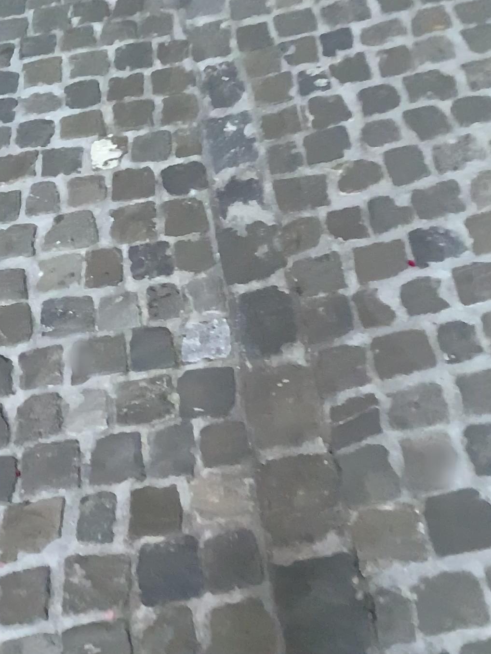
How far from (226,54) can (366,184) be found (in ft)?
1.85

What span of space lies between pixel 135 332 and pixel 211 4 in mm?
994

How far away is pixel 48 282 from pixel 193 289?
0.29 meters

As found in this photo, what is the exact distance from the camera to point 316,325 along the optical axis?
1.37 metres

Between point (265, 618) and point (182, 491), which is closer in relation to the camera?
point (265, 618)

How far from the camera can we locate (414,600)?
1.08 metres

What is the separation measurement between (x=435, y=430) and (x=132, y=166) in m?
0.87

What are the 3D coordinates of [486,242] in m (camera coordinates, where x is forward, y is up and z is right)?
(1.38, 0.15, 0.44)

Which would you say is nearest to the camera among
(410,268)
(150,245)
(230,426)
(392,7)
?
(230,426)

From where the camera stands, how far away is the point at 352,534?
115 cm

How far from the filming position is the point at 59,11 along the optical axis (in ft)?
6.61

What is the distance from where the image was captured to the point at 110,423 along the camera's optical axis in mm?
1318

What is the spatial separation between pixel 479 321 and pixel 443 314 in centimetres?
6

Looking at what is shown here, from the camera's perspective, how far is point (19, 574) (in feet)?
3.91

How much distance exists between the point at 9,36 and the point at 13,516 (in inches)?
51.9

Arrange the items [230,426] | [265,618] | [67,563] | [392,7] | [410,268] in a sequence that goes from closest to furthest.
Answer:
[265,618]
[67,563]
[230,426]
[410,268]
[392,7]

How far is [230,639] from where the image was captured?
1100mm

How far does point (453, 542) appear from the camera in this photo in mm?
1117

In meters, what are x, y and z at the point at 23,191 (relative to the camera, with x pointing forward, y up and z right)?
(1.65, 0.29, -0.48)

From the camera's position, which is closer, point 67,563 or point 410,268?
point 67,563

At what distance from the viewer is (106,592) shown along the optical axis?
116 centimetres

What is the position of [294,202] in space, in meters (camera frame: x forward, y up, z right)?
(1.53, 0.25, 0.10)

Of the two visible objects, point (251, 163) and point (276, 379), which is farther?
point (251, 163)
